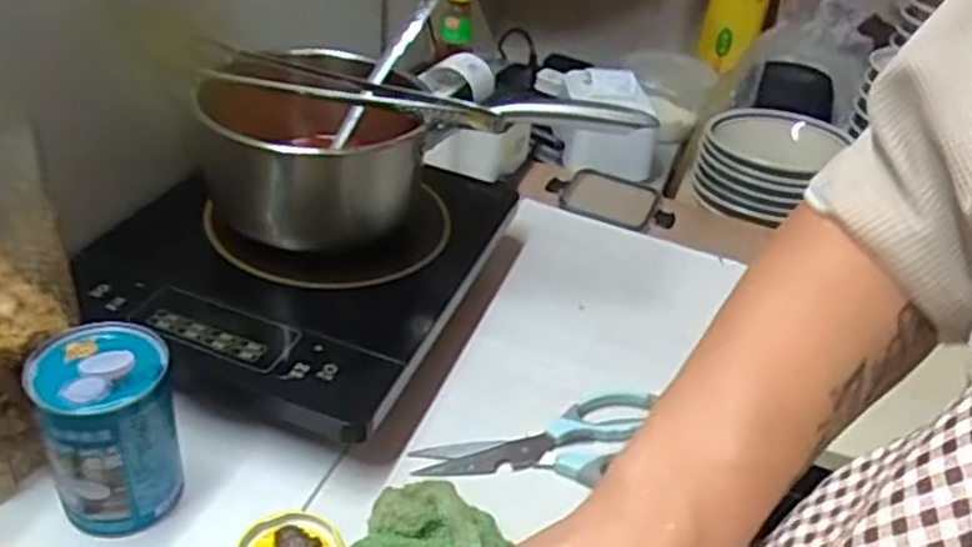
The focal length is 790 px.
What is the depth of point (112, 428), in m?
0.449
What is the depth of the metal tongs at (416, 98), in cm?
66.1
